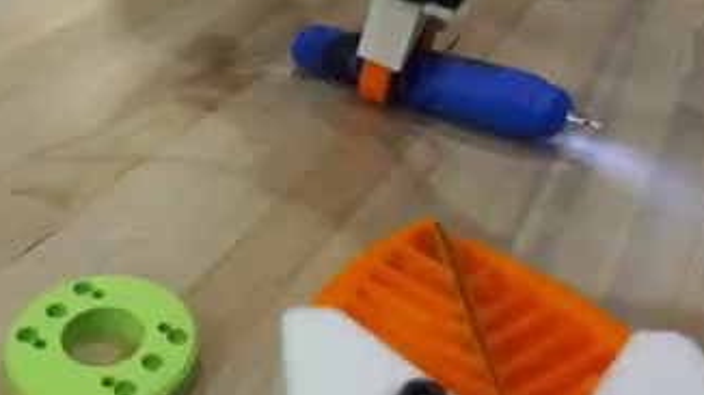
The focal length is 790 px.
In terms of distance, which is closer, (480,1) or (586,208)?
(586,208)

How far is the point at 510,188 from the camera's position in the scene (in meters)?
0.534

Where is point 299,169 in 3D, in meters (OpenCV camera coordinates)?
(-0.035, -0.018, 0.521)

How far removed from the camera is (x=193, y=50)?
2.116 feet

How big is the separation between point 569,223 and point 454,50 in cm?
24.1

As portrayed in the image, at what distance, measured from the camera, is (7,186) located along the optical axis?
1.528 feet

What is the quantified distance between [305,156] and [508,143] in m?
0.149

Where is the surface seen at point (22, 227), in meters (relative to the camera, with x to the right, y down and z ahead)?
(-0.191, 0.017, 0.437)

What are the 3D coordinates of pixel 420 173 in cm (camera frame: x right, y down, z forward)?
(4.4, -1.6, 53.6)

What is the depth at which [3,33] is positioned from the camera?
24.92 inches

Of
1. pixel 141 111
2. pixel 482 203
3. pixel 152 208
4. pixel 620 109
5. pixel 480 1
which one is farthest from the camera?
pixel 480 1

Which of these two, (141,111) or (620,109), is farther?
(620,109)

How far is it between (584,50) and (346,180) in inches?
12.36

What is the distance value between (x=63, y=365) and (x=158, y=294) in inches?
2.43

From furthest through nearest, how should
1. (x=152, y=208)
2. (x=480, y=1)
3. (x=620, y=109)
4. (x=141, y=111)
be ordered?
(x=480, y=1) > (x=620, y=109) > (x=141, y=111) > (x=152, y=208)

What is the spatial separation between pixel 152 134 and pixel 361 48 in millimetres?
158

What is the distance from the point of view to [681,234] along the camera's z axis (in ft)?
1.686

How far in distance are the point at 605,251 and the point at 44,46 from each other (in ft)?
1.479

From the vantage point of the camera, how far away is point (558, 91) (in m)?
0.568

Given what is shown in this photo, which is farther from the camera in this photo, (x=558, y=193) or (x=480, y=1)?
(x=480, y=1)

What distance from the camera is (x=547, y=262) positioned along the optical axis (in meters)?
0.474

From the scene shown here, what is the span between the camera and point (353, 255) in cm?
45.7

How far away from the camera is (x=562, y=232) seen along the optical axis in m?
0.500
